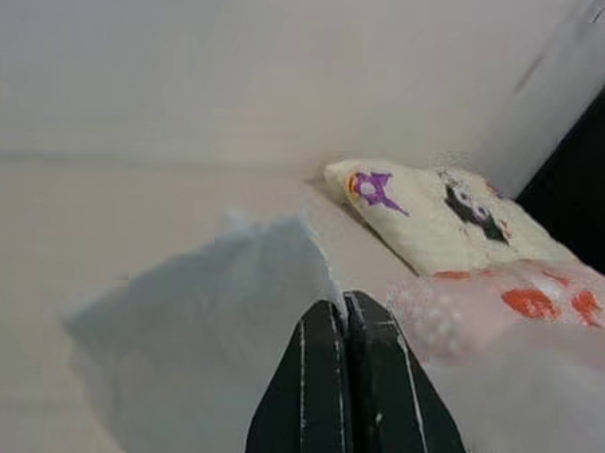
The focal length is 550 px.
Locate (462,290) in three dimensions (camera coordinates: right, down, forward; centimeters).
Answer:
(21.0, 8.4, 71.4)

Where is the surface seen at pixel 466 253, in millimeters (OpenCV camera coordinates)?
(306, 52, 1020)

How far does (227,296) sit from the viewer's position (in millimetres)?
129

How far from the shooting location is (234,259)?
0.420 feet

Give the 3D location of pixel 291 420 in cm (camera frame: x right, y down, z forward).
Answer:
(-0.1, 2.6, 7.2)

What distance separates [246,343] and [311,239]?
0.03m

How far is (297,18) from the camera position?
85.3 centimetres

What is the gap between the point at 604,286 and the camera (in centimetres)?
89.5

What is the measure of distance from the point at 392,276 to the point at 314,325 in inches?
32.55

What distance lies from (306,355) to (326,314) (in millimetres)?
14

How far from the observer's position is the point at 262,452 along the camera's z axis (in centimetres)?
7.0

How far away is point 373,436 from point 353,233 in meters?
0.93

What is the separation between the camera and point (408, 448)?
6.7cm

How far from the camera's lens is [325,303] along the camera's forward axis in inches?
3.95

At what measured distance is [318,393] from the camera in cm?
7.5

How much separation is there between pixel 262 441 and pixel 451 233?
3.382 feet

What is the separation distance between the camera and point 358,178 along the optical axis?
3.531 ft
